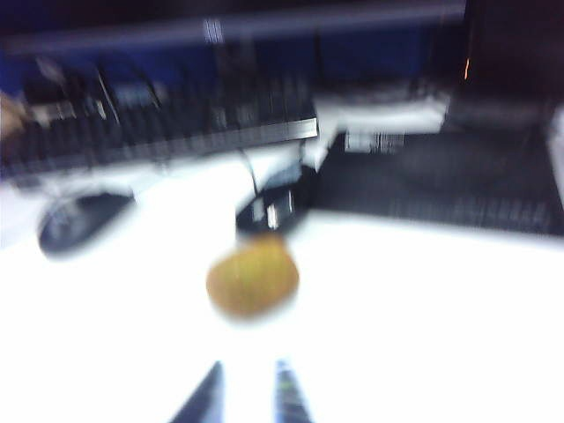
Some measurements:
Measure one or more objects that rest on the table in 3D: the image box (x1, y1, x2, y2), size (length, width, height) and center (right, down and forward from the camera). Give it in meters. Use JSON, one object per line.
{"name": "orange fruit", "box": [206, 234, 299, 317], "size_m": [0.064, 0.045, 0.049], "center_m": [-0.019, 0.059, 0.305]}

